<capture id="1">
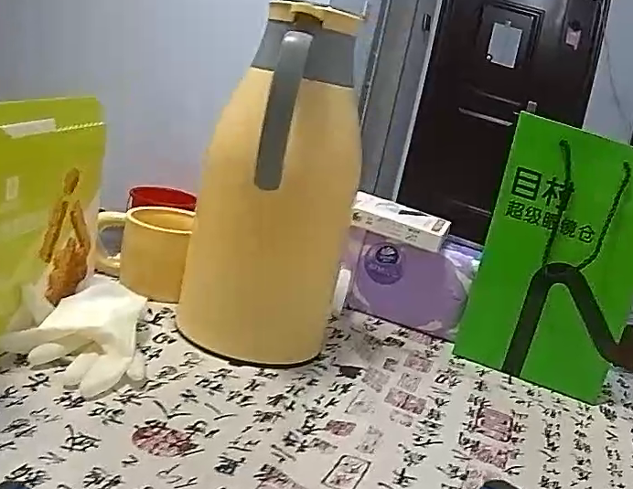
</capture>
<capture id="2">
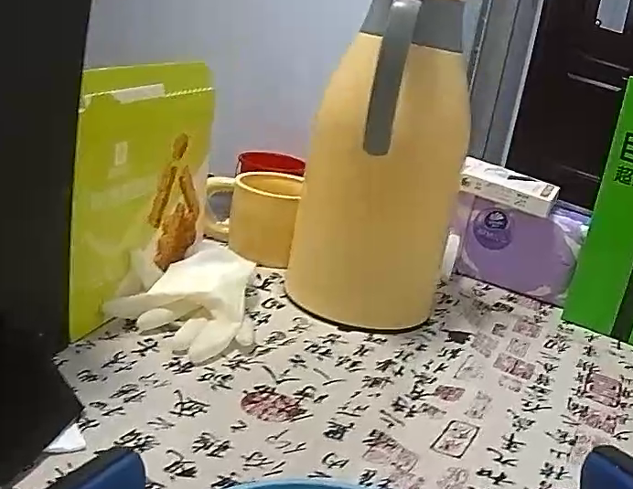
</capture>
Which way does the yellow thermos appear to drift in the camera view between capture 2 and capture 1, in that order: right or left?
Left.
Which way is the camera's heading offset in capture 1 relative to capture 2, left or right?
Right.
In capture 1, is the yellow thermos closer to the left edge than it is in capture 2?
Yes.
